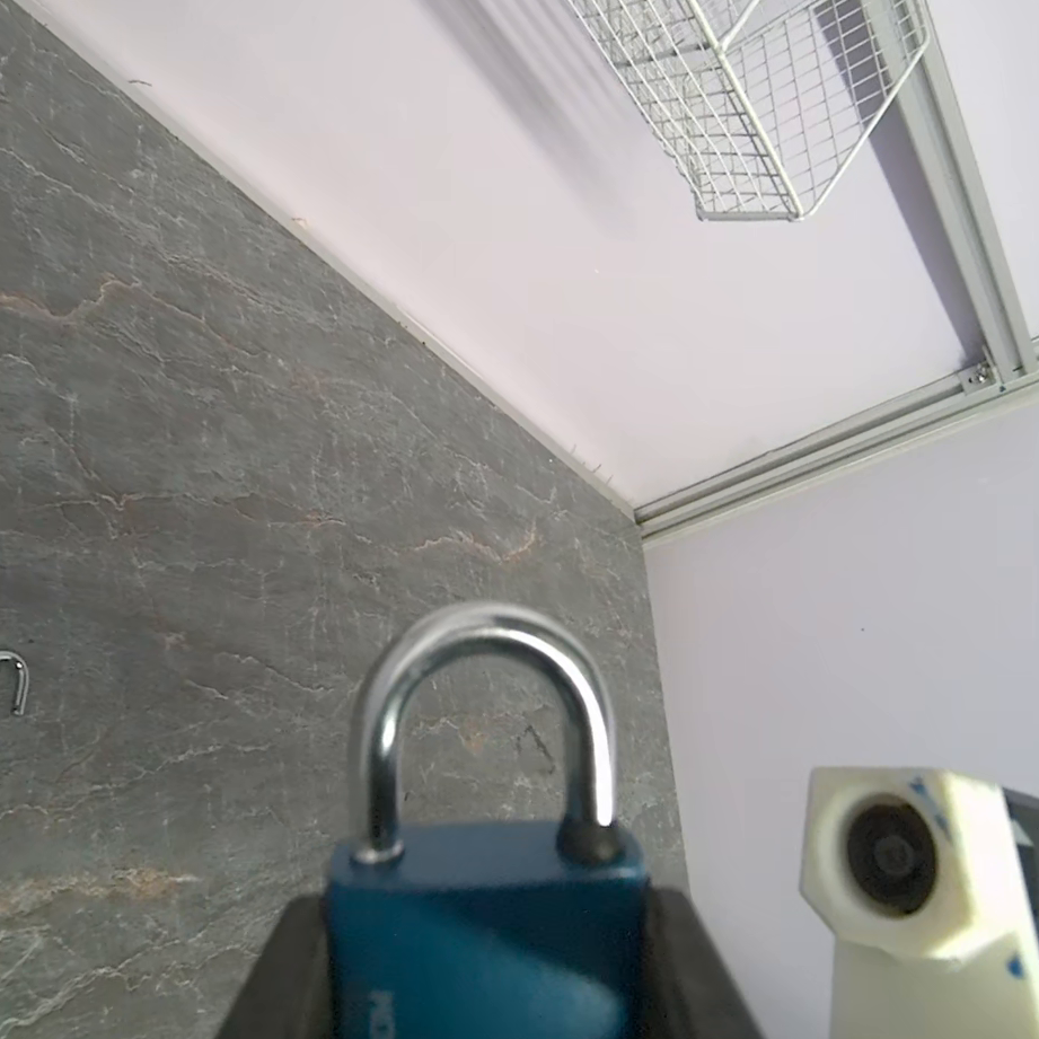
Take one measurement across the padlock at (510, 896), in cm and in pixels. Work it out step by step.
True size ≈ 3.6 cm
Endpoints: (326, 894), (643, 898)
Size in the image = √((643 − 326)² + (898 − 894)²) = 317 px
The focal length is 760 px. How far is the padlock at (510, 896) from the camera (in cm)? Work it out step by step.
Distance = focal length × true size / size in the image = 760 × 3.6 / 317 = 8.6 cm
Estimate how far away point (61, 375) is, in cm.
37.2
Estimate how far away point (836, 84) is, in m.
0.494
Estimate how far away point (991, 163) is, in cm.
54.5
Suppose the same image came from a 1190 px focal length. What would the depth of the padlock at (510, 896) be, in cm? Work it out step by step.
Distance = focal length × true size / size in the image = 1190 × 3.6 / 317 = 13.5 cm
